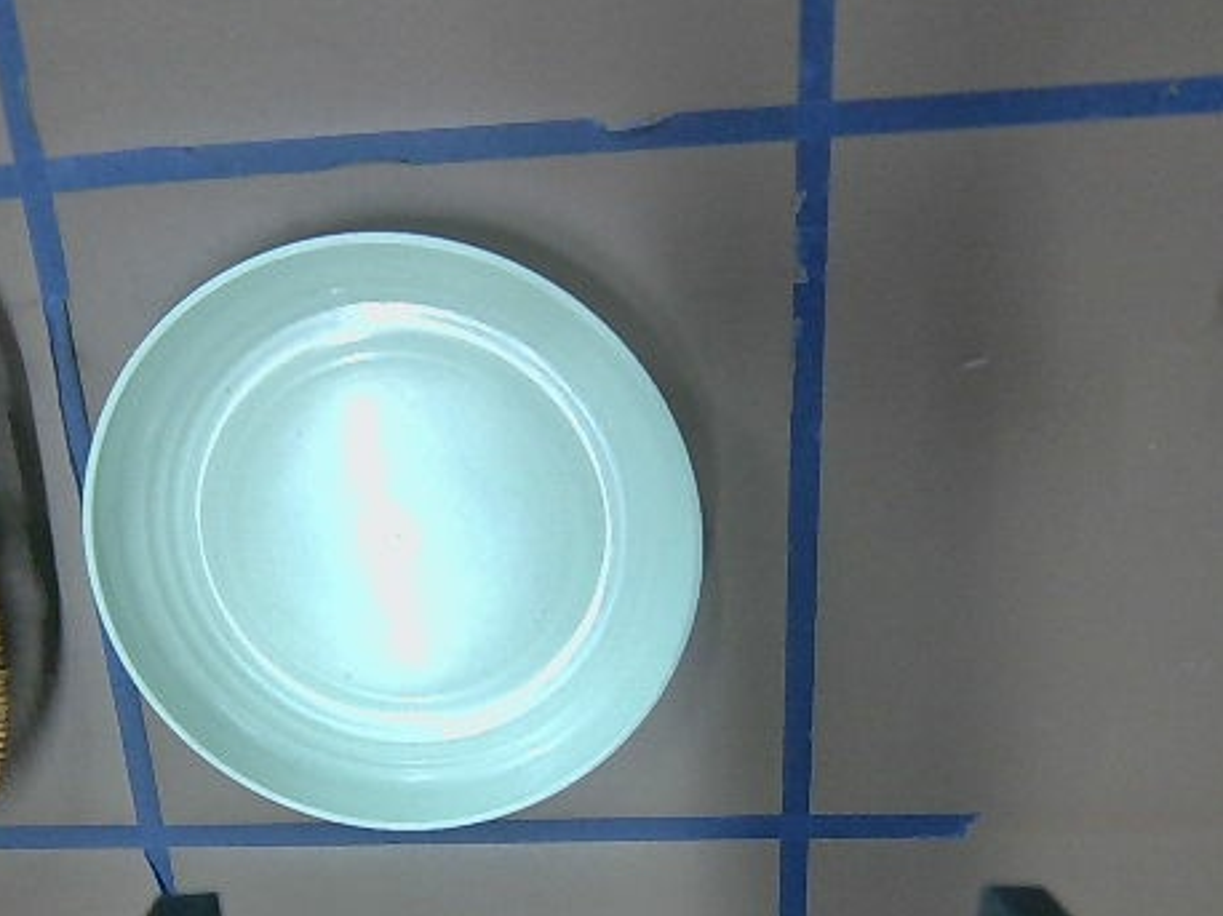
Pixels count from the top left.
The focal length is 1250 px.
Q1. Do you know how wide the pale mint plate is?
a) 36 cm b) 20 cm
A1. b) 20 cm

